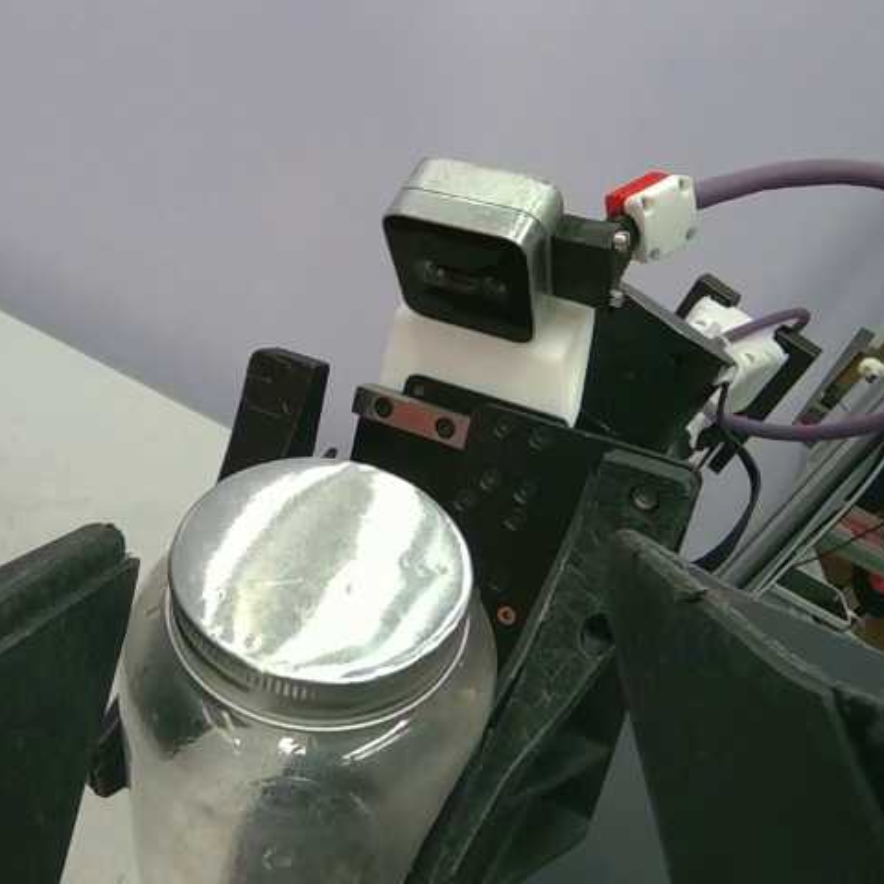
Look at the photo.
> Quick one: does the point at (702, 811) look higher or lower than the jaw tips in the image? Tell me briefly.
In the image, the point at (702, 811) appears lower than the jaw tips.
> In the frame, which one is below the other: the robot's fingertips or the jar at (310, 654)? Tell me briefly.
In the frame, the jar at (310, 654) is below the robot's fingertips.
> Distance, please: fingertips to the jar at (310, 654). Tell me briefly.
Measured at the fingertips, my distance to the jar at (310, 654) is 1.3 inches.
